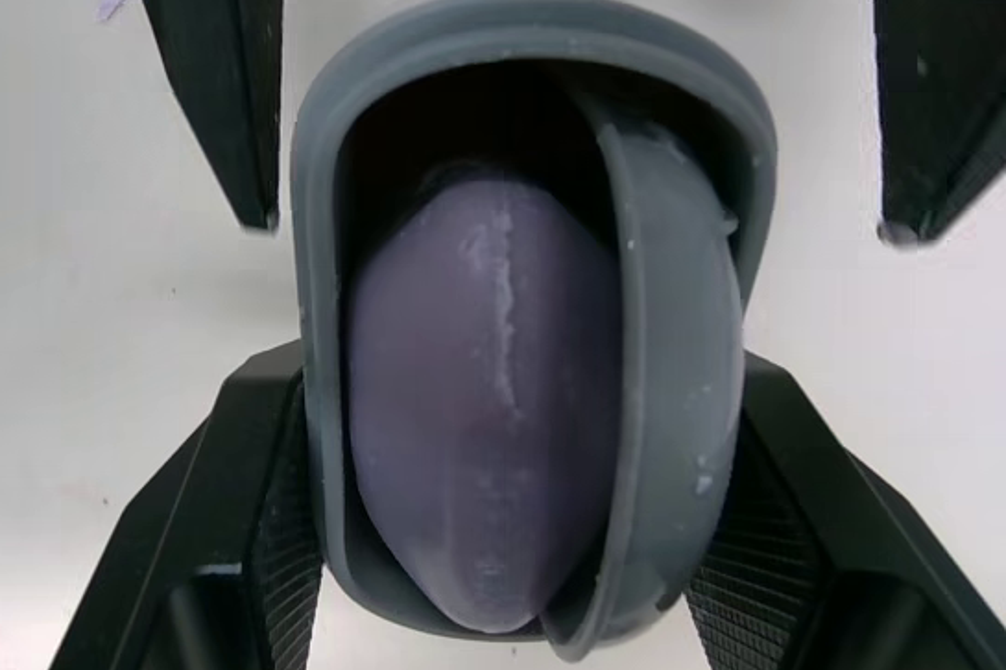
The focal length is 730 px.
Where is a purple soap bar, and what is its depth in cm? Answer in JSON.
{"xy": [486, 309], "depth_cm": 5.6}
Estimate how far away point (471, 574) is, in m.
0.061
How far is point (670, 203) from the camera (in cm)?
5.7
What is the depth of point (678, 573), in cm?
6.2
